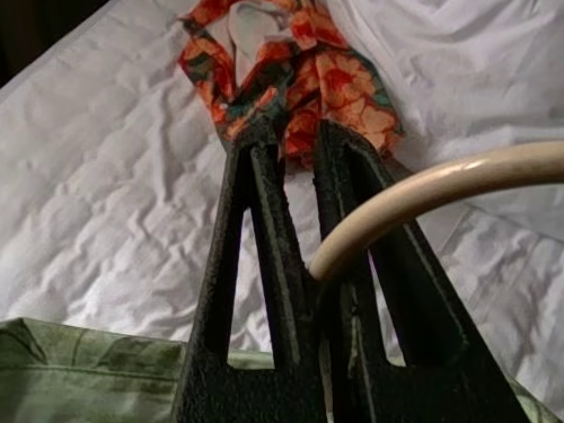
In camera coordinates, the point at <55, 200> has a depth of 95.9 centimeters.
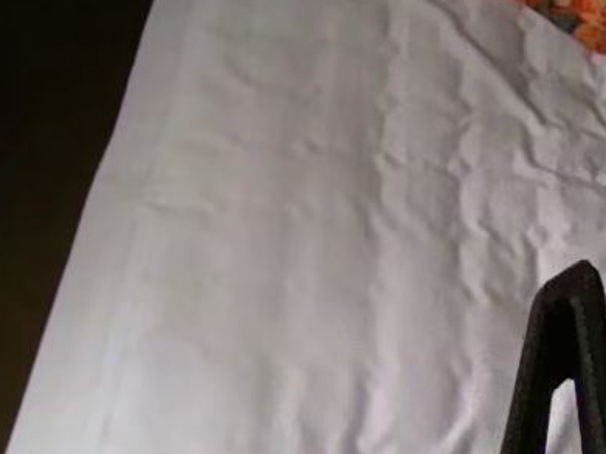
In camera coordinates, the point at <248, 178> has a depth of 83.4 centimeters.
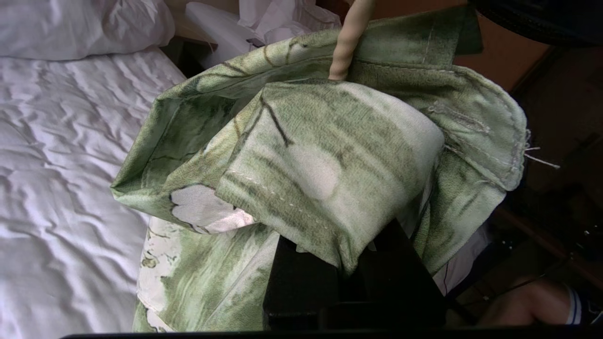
In camera coordinates, the point at <25, 216> has a depth of 41.6 centimeters.
